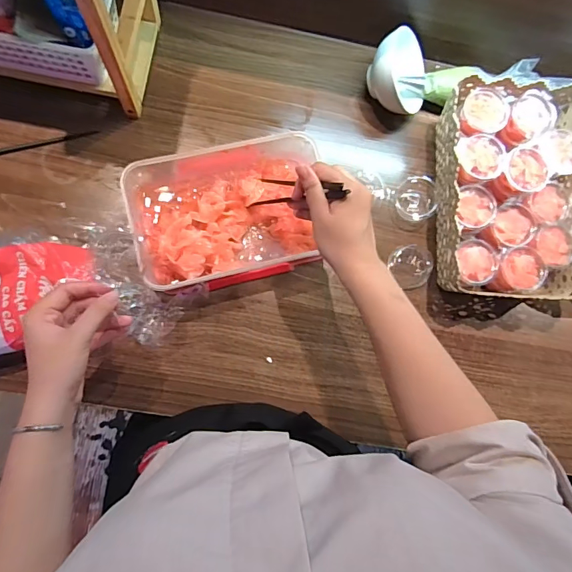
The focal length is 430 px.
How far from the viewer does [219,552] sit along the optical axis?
0.207 metres

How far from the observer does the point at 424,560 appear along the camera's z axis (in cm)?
20.1

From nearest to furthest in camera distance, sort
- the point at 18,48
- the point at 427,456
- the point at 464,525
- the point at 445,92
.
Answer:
the point at 464,525 < the point at 427,456 < the point at 18,48 < the point at 445,92

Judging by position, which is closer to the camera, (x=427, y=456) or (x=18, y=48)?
(x=427, y=456)

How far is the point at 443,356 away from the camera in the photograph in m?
0.410

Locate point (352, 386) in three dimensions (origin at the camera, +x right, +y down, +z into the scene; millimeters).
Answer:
(92, 141, 597)

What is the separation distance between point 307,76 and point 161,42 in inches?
8.73

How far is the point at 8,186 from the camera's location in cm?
57.9

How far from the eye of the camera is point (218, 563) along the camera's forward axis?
20.2 cm

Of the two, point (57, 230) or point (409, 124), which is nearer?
point (57, 230)

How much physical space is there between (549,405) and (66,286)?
65.9 cm

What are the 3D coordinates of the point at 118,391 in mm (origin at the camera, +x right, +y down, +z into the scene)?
(-217, 137, 542)

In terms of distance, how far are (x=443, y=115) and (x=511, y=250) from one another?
21.9cm

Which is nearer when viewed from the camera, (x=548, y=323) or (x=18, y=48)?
(x=18, y=48)

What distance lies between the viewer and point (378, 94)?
0.624 meters

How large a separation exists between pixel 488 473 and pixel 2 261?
552 millimetres

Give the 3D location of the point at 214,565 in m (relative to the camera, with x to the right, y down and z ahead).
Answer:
(-0.034, 0.135, 0.201)

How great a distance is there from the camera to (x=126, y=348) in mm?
567

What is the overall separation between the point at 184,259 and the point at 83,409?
1004 mm

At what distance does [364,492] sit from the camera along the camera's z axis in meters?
0.241

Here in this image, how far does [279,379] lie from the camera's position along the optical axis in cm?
58.3

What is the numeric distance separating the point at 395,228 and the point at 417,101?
0.192 meters

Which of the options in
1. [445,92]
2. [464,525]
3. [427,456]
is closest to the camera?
[464,525]
